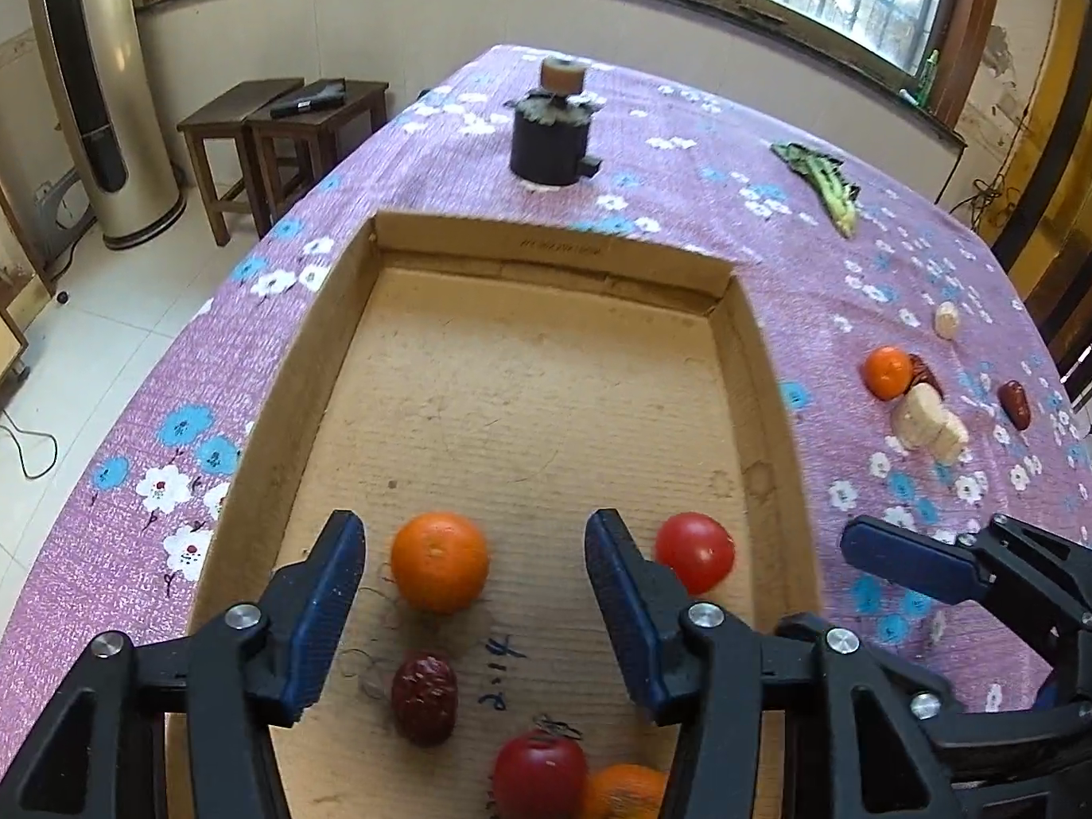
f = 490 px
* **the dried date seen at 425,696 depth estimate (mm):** 127
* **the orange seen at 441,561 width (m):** 0.032
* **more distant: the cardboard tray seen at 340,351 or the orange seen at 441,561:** cardboard tray
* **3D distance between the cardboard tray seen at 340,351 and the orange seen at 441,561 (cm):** 11.8
